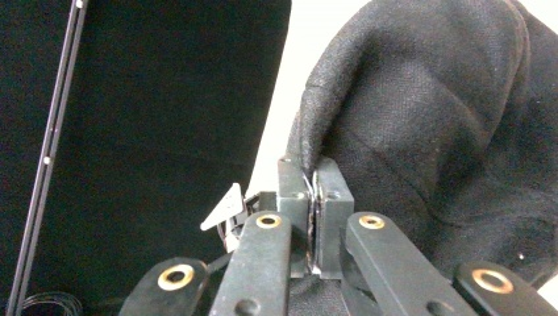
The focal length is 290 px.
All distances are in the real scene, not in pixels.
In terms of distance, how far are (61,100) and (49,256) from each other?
1.984ft

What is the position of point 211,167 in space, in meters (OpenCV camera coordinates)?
(-0.327, 0.050, 1.395)

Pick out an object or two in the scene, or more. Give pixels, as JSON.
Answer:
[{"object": "woven black cloth", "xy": [423, 119]}]

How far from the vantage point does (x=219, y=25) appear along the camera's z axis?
127.7cm

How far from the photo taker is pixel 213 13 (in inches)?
49.36

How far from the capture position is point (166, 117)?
122.8 centimetres

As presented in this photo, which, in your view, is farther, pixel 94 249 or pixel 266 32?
pixel 266 32

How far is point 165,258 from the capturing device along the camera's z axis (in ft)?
4.50

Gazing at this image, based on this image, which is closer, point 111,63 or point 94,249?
point 111,63

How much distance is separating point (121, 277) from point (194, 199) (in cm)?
46.1

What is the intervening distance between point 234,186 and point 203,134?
0.89m

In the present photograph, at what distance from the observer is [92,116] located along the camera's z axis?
107.4 centimetres

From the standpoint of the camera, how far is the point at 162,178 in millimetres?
1277

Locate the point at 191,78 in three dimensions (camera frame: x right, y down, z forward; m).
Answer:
(-0.381, -0.348, 1.253)

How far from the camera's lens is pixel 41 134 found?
3.203 feet

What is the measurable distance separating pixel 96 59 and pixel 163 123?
330 millimetres

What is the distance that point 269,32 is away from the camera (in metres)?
1.43

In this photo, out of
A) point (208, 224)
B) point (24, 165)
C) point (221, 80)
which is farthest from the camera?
point (221, 80)
